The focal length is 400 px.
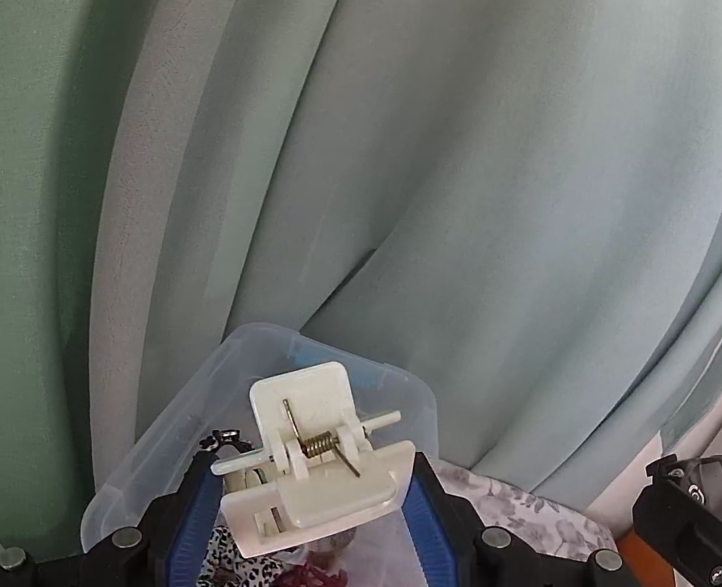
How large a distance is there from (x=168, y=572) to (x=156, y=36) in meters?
0.231

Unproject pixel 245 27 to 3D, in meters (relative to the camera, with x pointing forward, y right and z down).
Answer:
(0.237, -0.074, -0.196)

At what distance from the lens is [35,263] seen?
21.7cm

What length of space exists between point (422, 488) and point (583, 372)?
393 mm

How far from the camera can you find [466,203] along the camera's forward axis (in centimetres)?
35.9

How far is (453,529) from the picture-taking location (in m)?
0.076

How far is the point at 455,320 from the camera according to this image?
1.369 feet

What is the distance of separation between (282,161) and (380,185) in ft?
0.321

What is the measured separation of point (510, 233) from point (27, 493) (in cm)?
55.7

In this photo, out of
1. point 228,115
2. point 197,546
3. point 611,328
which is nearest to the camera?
point 197,546

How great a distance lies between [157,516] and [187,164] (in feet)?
0.830

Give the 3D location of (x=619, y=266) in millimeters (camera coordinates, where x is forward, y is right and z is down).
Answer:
(360, 271, -38)

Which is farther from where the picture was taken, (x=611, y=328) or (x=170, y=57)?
(x=611, y=328)

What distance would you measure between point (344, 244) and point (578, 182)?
0.809ft

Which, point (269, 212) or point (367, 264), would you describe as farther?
point (367, 264)

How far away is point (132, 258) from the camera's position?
215 mm

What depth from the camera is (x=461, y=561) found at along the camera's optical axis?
66 millimetres

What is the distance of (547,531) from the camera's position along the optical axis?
0.461 m

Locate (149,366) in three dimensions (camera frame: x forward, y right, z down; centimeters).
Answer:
(32.7, -19.3, 6.3)

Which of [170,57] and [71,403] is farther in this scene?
[71,403]

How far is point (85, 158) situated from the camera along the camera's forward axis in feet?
0.700

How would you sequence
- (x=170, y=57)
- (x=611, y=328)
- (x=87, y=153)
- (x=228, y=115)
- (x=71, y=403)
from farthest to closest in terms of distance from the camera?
(x=611, y=328), (x=71, y=403), (x=228, y=115), (x=87, y=153), (x=170, y=57)

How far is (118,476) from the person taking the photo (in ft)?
0.617
